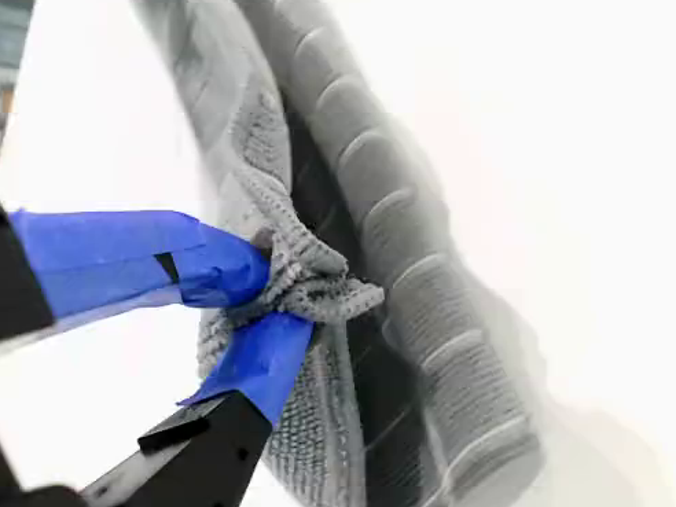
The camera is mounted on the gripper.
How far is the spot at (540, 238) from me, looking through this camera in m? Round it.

0.16 m.

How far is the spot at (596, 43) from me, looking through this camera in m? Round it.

0.16 m.

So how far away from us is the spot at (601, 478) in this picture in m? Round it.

0.15 m.

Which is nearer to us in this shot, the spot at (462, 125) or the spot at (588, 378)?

The spot at (588, 378).

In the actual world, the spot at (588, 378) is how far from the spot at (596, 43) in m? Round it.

0.09 m.

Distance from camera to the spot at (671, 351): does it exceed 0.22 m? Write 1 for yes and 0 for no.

0

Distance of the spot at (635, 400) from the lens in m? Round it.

0.14 m.

